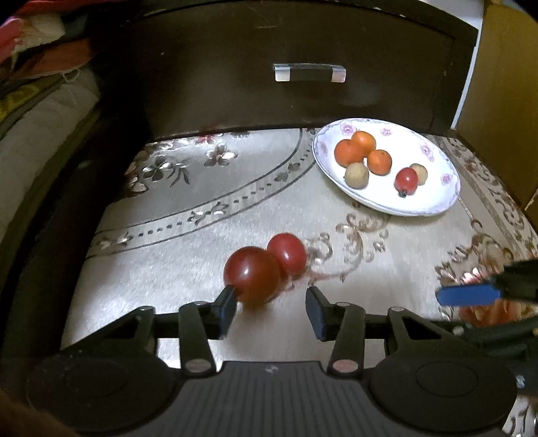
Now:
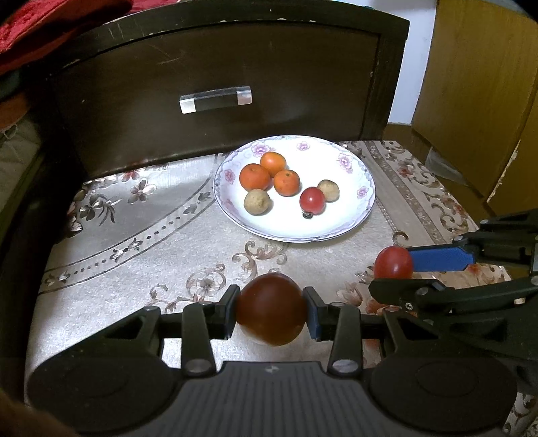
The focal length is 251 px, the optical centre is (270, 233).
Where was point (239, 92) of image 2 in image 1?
[334, 69]
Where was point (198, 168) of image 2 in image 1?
[282, 139]
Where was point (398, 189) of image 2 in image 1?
[468, 182]
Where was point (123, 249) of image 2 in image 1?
[205, 212]
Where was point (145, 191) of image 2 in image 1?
[224, 156]
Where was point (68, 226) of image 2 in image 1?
[128, 186]
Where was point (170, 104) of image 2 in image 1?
[260, 69]
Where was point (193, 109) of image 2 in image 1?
[288, 78]
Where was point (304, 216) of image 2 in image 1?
[399, 195]
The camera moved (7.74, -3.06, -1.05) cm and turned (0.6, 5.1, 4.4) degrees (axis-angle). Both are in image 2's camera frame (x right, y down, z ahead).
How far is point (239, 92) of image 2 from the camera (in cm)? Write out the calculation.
Match in image 1: (334, 69)
Lens distortion: too large to triangulate
Estimated depth ≈ 26.7 cm
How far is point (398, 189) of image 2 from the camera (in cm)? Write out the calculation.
Match in image 1: (468, 182)
Lens distortion: too large to triangulate
Estimated depth ≈ 30.4 cm
